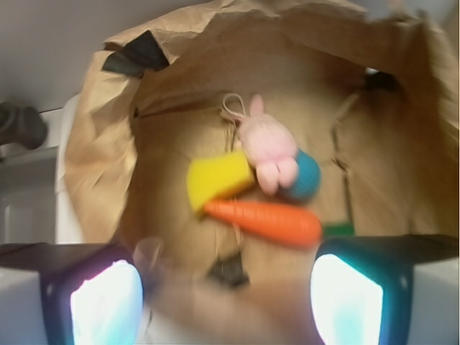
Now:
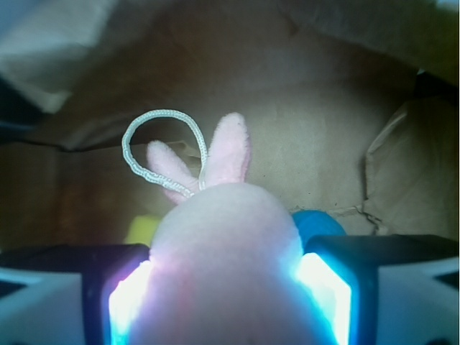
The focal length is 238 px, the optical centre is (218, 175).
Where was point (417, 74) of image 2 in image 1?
[367, 75]
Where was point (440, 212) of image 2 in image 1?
[389, 163]
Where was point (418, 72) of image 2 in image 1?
[367, 74]
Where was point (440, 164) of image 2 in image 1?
[385, 131]
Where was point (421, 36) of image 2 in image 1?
[359, 44]
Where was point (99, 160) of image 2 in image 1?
[155, 124]
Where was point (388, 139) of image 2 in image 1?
[349, 113]
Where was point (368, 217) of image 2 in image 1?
[339, 164]
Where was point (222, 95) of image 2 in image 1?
[243, 85]
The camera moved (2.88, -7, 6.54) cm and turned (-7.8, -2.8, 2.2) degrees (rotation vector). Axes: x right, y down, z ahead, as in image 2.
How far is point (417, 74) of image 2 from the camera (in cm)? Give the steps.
In image 1: (367, 75)
Lens distortion: too large to triangulate
Depth by eye ≈ 13.4 cm
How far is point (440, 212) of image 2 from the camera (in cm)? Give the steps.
In image 1: (389, 163)
Lens distortion: too large to triangulate
Depth by eye ≈ 13.8 cm
